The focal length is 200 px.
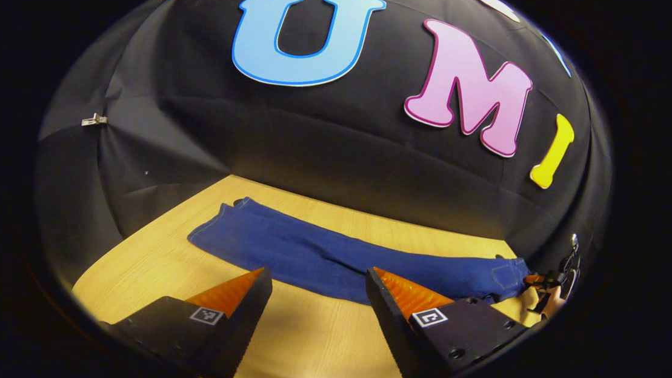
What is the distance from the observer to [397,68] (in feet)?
0.968

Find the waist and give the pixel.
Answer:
(510,272)

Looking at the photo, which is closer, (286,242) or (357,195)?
(286,242)

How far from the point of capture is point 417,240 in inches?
20.25

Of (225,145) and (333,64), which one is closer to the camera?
(333,64)

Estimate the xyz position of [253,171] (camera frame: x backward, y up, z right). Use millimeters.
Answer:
(-545, 59, -248)

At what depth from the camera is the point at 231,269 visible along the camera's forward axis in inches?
11.28

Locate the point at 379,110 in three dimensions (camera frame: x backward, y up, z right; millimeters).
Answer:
(-357, 179, 91)

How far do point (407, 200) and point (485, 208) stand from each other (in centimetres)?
27.9

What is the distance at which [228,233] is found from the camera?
35.9cm

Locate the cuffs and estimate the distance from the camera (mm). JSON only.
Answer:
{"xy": [219, 226], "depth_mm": 367}

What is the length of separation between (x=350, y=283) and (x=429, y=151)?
1.174 ft

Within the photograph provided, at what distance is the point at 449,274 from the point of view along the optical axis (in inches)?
14.53

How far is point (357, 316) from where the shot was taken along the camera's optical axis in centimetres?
26.3

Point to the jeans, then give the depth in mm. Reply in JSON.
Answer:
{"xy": [322, 256], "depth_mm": 377}

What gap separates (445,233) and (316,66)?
66.0cm

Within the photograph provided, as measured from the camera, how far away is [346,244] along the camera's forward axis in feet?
1.380

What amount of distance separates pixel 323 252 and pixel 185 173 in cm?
53.2

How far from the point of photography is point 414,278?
358 millimetres

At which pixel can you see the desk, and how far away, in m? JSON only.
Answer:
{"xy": [165, 259], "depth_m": 0.235}

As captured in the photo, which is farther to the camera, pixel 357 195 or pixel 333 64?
pixel 357 195
